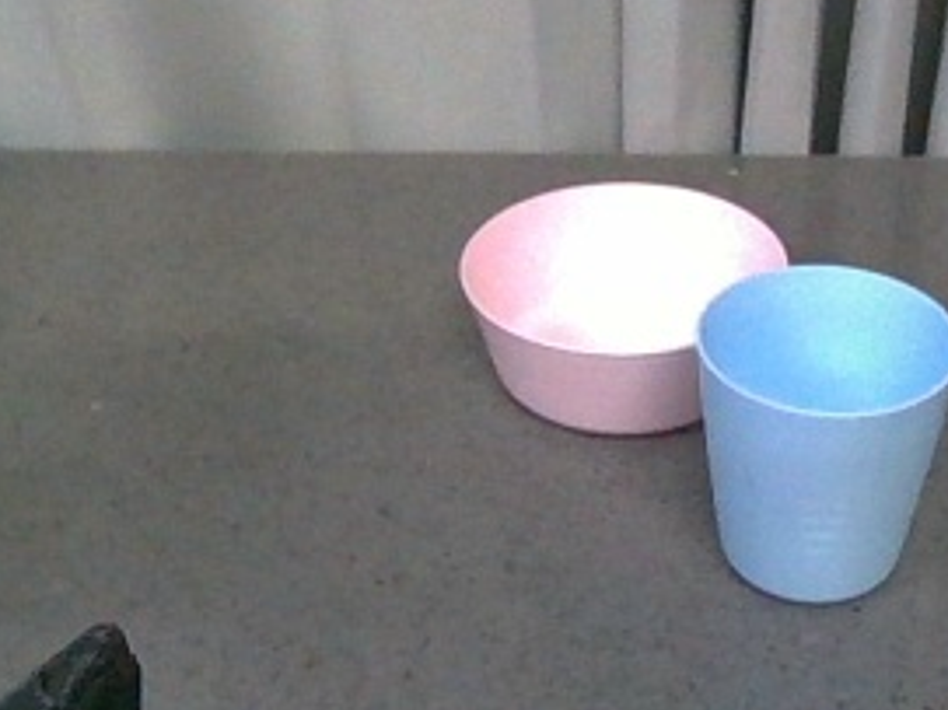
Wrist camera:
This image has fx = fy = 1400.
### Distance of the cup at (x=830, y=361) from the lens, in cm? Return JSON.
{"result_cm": 44.0}

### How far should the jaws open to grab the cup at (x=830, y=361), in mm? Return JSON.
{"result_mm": 64}

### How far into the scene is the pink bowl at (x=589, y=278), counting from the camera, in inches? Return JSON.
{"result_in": 22.1}

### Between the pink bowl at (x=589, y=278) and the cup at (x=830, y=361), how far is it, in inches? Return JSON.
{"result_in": 5.8}

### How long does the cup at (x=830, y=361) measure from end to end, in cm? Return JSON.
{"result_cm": 10.2}

